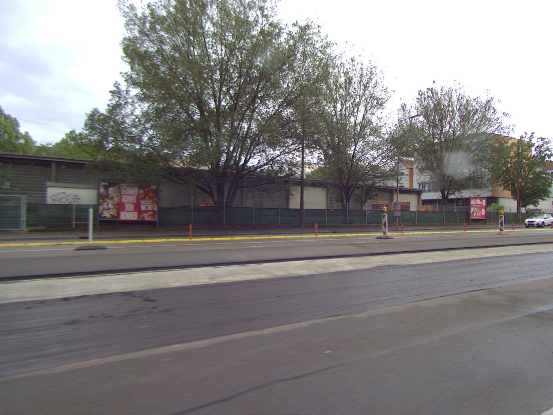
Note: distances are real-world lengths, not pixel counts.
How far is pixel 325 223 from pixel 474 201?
79.2ft

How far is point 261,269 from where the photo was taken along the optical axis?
8376mm

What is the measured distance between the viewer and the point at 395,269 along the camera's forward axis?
27.6ft

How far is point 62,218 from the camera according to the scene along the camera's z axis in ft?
74.6

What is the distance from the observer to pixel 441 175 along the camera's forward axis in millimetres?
37510

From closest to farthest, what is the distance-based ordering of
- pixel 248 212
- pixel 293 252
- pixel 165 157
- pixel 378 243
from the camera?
pixel 293 252 → pixel 378 243 → pixel 165 157 → pixel 248 212

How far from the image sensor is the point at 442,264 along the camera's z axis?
9.28 meters

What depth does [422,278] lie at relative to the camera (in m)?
7.32

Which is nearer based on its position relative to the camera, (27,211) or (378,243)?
(378,243)

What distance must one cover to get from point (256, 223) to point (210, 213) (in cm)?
400

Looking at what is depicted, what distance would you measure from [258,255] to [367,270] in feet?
10.5

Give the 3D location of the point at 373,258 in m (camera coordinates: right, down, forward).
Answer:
(2.98, 1.50, 10.28)

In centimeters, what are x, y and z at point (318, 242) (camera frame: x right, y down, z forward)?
(157, 126, 1249)

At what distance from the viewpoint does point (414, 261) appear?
378 inches

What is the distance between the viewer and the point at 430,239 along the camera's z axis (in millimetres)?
14635

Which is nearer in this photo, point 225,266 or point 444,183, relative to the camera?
point 225,266

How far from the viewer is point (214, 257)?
930 centimetres

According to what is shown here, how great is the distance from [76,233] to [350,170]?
2496cm

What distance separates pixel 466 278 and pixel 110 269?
8.03m

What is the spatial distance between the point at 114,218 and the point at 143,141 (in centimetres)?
594

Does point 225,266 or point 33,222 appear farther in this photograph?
point 33,222

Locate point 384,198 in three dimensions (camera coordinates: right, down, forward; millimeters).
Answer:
(13941, -1102, 42864)

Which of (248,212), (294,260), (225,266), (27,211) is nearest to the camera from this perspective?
(225,266)
